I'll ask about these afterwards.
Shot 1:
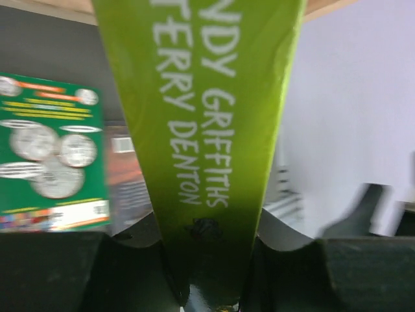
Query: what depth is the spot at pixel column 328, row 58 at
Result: 25.9 in
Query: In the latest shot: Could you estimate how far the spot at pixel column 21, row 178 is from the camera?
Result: 11.5 in
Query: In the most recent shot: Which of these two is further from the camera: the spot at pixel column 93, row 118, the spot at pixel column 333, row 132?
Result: the spot at pixel column 333, row 132
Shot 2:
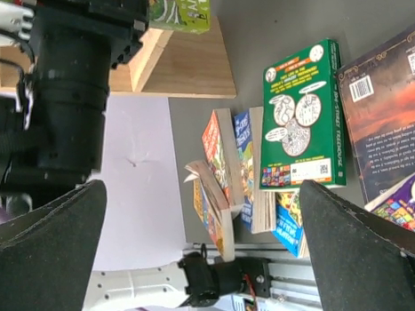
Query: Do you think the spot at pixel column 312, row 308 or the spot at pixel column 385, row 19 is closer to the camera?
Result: the spot at pixel column 385, row 19
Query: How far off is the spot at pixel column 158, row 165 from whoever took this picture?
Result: 40.0 in
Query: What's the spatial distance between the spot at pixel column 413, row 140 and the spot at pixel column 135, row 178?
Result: 29.7 in
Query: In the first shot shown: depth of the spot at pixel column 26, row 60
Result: 13.2 in
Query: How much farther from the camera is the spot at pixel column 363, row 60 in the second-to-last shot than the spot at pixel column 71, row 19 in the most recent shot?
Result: 13.5 in
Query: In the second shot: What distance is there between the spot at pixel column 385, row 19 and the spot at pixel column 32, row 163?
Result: 16.0 in
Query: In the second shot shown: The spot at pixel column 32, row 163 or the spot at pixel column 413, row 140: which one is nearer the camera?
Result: the spot at pixel column 32, row 163
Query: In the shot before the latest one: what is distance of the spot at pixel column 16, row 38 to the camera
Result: 12.9 in
